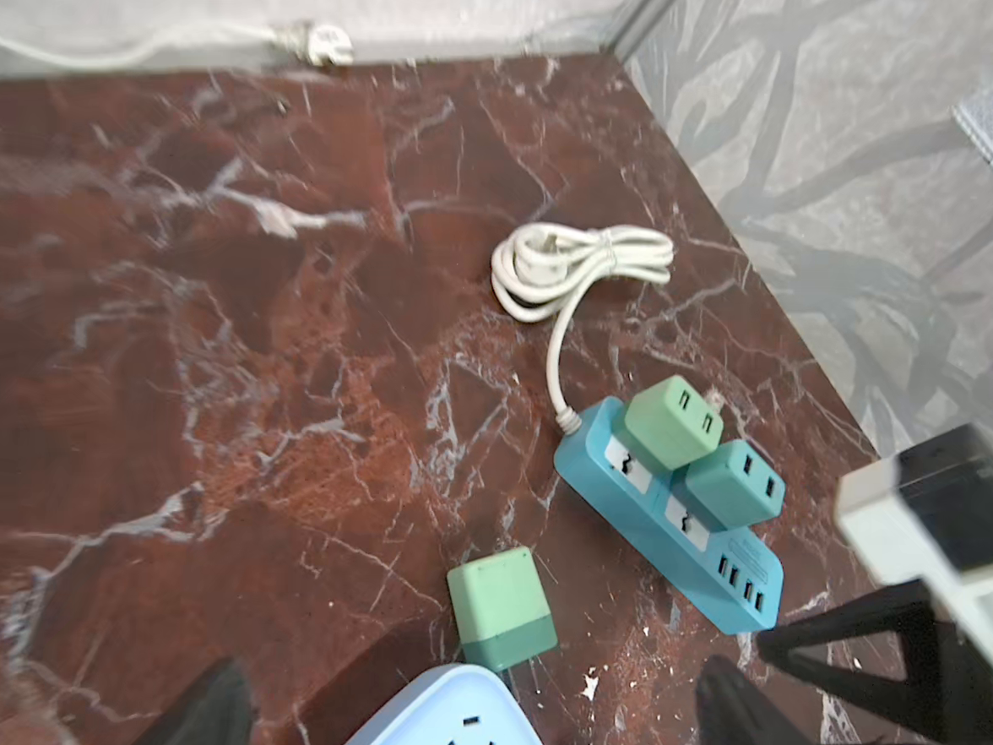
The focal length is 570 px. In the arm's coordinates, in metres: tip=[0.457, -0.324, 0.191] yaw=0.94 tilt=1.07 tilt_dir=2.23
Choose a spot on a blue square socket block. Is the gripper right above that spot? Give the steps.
Blue square socket block: pixel (722, 568)
Going straight down, the gripper lands at: (269, 715)
Error right in the picture ≈ 0.248 m
Error up in the picture ≈ 0.071 m
Picture right, in the arm's axes = (cos(yaw), sin(yaw)) = (cos(0.94), sin(0.94)) = (0.590, 0.808)
Picture up, in the arm's axes = (-sin(yaw), cos(yaw)) = (-0.808, 0.590)
Move = error right × picture right + error up × picture up = 0.248 × (0.590, 0.808) + 0.071 × (-0.808, 0.590) = (0.089, 0.242) m
Goal = tip + move = (0.457, -0.324) + (0.089, 0.242) = (0.546, -0.082) m
Distance to move = √(0.089² + 0.242²) = 0.258 m
Lined up (within 0.02 m)? 0.258 ≥ 0.02, so no
